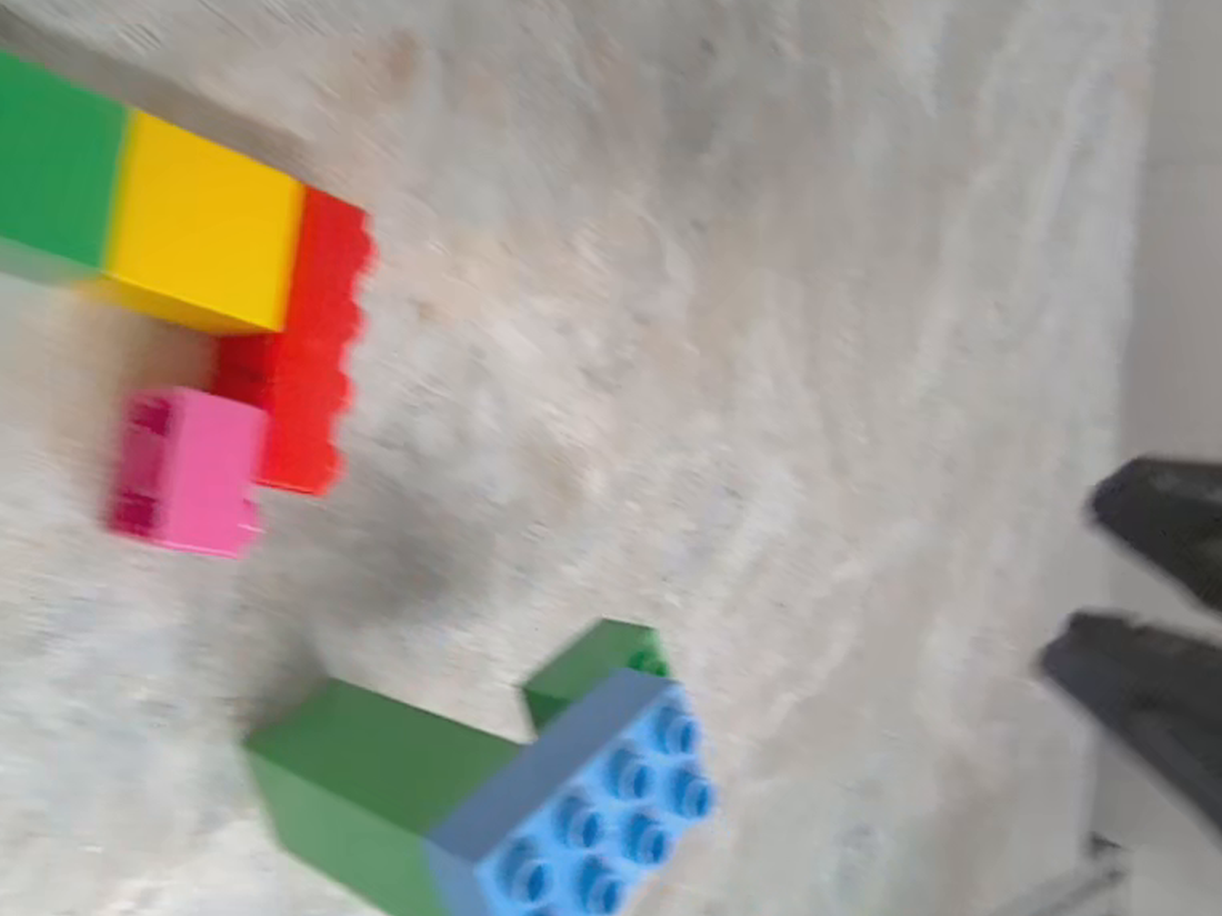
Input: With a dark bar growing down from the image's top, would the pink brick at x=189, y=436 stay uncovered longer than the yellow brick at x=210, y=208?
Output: yes
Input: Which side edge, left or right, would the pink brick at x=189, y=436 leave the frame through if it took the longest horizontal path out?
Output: right
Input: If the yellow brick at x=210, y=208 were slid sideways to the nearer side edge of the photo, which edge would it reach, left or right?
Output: left
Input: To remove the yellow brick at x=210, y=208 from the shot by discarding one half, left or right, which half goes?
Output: left
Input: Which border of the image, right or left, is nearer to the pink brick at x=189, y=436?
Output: left
